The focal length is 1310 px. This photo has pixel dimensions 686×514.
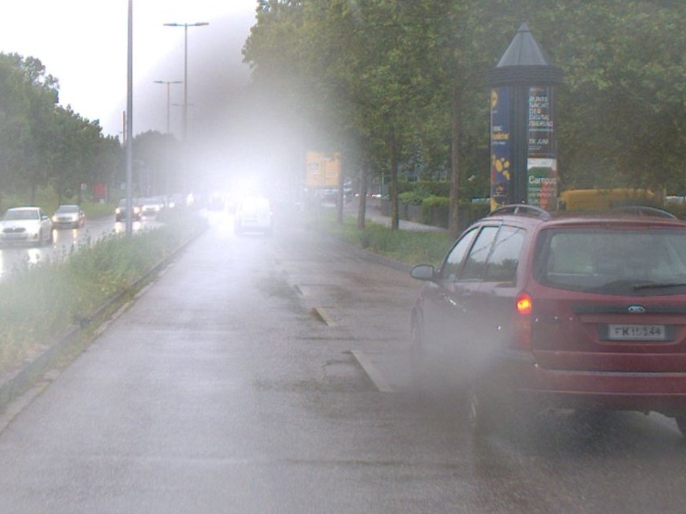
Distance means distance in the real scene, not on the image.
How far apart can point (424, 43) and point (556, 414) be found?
107ft

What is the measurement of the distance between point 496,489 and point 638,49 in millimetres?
28574

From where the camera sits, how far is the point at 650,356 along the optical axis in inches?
310

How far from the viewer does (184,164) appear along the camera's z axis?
66.7 m

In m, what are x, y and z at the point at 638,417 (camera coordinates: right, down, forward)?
(1.73, 0.90, 7.92)

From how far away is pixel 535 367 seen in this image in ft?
26.1

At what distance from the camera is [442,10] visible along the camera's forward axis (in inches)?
1400

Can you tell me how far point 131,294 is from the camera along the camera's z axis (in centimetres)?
2085

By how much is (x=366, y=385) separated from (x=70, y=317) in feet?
13.9

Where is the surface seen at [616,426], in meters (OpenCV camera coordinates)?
(1.59, 0.94, 7.85)

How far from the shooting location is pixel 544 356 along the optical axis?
26.0 feet

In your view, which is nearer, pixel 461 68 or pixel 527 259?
pixel 527 259

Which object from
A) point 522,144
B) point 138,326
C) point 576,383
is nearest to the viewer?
point 576,383

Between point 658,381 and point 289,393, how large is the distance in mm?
3593

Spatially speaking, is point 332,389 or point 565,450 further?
point 332,389

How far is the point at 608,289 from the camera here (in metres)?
7.95

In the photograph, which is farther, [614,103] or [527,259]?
[614,103]

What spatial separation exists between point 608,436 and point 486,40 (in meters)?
27.1

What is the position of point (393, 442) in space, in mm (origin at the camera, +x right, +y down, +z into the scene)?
(320, 1145, 8565)

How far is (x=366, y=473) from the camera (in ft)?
25.3

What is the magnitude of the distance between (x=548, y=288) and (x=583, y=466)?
1008 millimetres

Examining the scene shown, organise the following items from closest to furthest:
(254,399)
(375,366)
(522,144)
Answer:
(254,399), (375,366), (522,144)

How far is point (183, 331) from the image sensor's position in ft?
51.1
